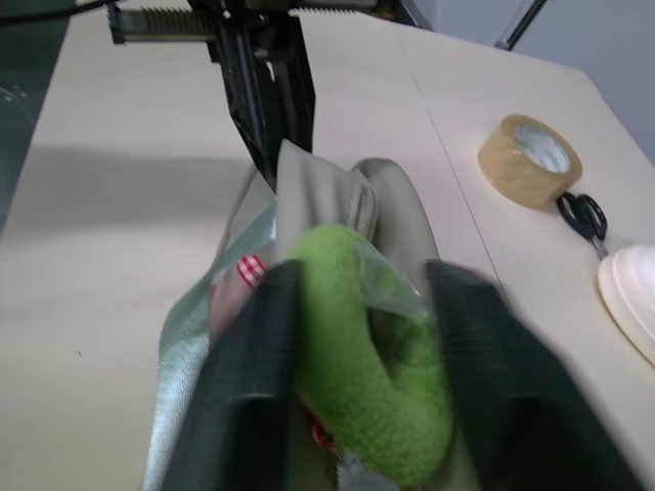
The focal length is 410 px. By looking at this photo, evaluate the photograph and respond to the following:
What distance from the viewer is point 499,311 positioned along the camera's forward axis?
71 millimetres

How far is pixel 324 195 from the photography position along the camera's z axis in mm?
127

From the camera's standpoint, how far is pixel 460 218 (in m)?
0.411

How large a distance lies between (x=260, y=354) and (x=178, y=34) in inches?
5.71

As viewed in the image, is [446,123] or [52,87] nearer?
[52,87]

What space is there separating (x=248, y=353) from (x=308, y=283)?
24 mm

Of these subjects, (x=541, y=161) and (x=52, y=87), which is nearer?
(x=52, y=87)

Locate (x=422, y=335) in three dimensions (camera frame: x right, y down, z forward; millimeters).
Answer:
(22, 20, 90)

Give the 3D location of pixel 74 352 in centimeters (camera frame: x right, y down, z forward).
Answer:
(-14.6, 6.4, 23.6)

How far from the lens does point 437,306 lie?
8.1 cm

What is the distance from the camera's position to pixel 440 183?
43.4 centimetres

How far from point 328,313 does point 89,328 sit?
0.222 metres

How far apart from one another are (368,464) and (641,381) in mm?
406

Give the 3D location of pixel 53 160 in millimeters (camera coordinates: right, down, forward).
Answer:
(-207, -65, 309)

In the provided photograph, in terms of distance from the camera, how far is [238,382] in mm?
61

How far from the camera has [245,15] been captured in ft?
0.515

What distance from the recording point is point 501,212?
43.8 cm

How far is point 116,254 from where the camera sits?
0.911 ft

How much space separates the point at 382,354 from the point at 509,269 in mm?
344

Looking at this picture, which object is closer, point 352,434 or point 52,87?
point 352,434

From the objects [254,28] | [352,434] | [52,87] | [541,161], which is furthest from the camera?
[541,161]

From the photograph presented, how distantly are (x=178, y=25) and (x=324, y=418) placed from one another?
155mm

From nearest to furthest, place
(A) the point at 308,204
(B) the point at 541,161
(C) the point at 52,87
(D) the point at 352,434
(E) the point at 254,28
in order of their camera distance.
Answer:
(D) the point at 352,434 < (A) the point at 308,204 < (E) the point at 254,28 < (C) the point at 52,87 < (B) the point at 541,161
